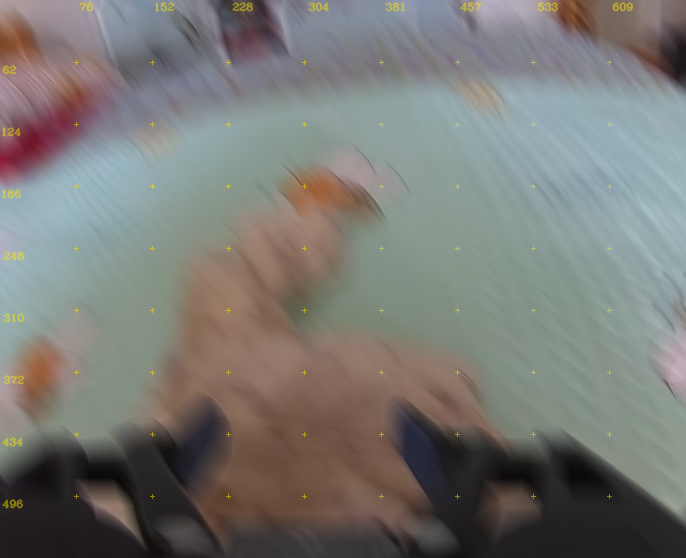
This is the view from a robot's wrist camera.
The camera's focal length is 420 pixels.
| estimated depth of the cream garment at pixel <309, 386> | 7.8 in |
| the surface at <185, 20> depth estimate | 73.8 in |
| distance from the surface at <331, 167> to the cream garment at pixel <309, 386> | 13.1 in |
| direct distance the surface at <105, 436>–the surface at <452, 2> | 92.5 in |
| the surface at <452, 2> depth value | 71.3 in |
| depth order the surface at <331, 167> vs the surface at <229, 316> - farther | The surface at <331, 167> |
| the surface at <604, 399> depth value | 8.4 in |
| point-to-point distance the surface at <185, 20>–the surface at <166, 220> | 81.8 in |
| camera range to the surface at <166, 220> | 17.7 in |
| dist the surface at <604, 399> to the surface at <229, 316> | 9.6 in |
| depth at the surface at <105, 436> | 9.6 in |
